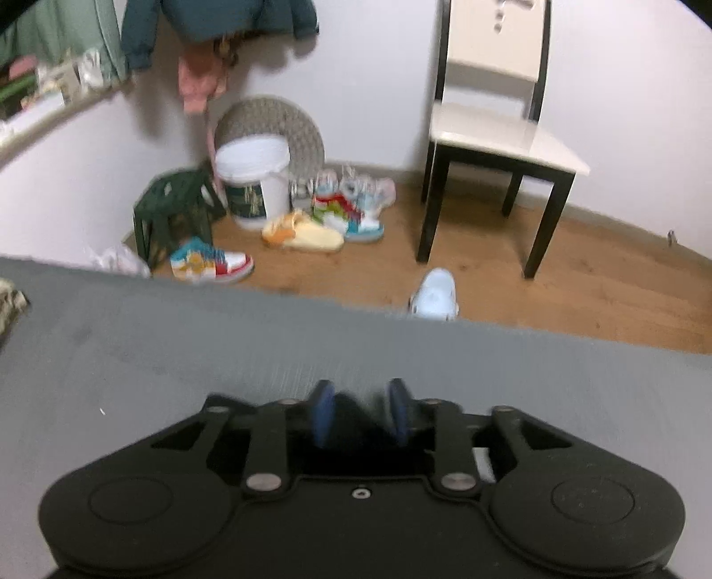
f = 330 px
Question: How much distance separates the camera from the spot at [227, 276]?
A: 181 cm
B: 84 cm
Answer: B: 84 cm

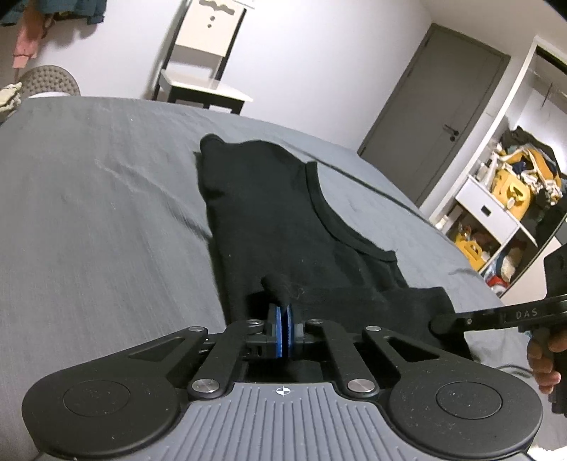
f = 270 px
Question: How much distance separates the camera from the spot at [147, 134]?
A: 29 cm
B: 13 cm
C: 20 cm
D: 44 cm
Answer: A: 29 cm

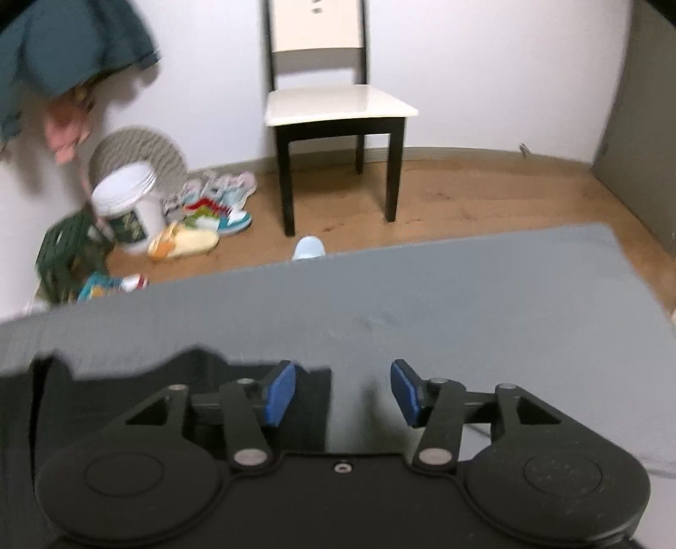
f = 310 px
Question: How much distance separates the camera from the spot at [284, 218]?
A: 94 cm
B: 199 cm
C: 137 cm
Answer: A: 94 cm

